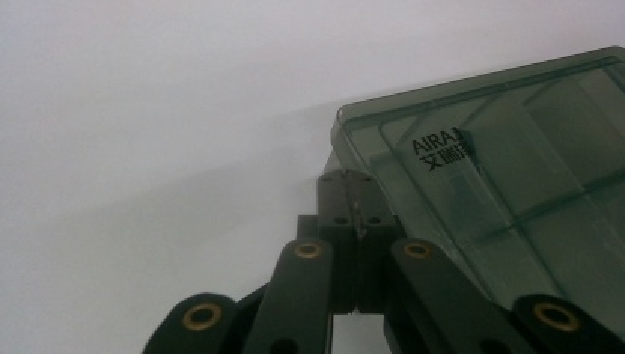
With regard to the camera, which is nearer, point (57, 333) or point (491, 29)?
point (57, 333)

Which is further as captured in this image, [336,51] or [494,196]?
[336,51]

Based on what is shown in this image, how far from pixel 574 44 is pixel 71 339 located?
1.255 ft

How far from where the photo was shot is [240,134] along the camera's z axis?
169mm

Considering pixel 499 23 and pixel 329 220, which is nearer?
pixel 329 220

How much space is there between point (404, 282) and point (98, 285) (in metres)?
0.122

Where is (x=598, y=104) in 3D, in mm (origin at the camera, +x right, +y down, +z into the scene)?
(158, -40, 180)

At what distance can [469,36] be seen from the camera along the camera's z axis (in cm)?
24.5

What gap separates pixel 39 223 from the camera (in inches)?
5.19

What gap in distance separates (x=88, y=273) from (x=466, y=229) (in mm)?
150

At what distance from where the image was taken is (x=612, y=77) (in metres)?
0.190

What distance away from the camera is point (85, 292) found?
0.410ft

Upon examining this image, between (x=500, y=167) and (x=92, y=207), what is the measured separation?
0.179 metres

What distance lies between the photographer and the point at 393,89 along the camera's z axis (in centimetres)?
20.6

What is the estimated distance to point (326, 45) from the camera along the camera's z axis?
0.687 ft

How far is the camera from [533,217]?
139 mm

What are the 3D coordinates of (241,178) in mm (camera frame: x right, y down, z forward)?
(-35, 1, 159)

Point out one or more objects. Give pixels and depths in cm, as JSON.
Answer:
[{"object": "printed lettering", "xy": [446, 148], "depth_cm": 13.9}]
